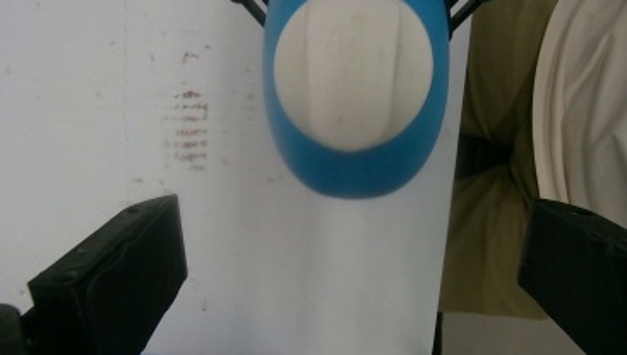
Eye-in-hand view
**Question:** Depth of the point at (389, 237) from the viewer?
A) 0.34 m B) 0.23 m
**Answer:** A

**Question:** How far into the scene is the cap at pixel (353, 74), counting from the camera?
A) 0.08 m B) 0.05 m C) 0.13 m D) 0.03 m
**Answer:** A

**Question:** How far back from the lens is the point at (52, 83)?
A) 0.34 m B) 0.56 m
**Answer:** A

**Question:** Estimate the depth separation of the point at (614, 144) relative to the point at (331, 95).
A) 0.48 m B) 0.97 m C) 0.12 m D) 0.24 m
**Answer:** D

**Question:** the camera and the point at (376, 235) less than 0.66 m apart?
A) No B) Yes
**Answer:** B

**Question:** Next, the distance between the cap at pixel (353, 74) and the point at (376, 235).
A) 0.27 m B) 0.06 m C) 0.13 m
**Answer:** A

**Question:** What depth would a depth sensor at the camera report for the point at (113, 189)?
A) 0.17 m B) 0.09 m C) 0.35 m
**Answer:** C

